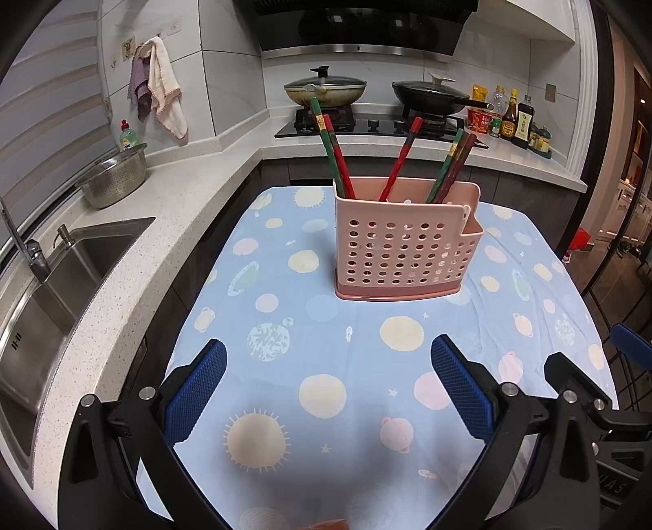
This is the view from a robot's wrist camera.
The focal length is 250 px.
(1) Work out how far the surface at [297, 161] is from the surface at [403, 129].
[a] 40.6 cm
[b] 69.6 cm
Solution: a
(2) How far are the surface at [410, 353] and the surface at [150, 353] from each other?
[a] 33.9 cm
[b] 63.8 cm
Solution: a
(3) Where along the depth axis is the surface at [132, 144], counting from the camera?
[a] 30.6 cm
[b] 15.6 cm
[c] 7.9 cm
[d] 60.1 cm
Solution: d
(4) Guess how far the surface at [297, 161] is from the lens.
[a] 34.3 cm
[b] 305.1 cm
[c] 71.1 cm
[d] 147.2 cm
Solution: c
